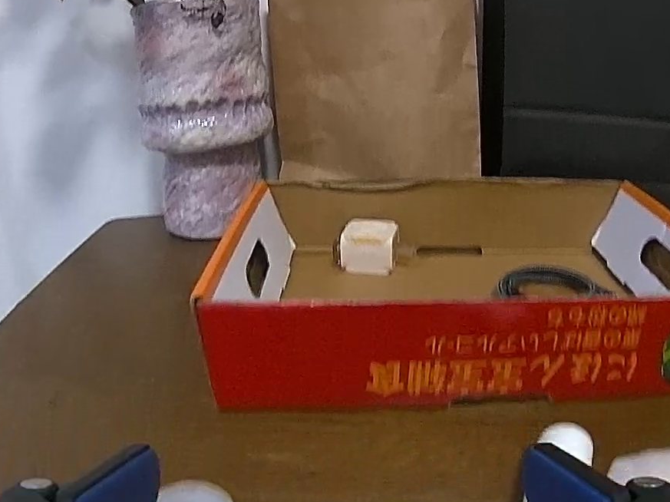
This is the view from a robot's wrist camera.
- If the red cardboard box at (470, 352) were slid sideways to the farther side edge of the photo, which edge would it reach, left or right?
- left
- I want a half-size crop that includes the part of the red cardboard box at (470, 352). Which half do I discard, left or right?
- left
